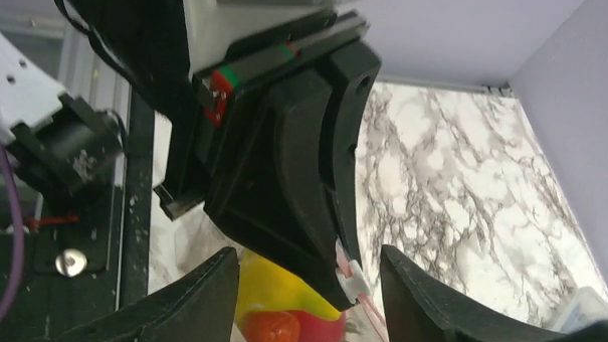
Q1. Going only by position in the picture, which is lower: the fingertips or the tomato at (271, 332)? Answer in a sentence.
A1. The tomato at (271, 332) is lower in the picture.

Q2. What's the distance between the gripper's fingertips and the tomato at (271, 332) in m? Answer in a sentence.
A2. The tomato at (271, 332) sits 0.136 m from the gripper's fingertips.

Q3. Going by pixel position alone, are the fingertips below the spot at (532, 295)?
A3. No.

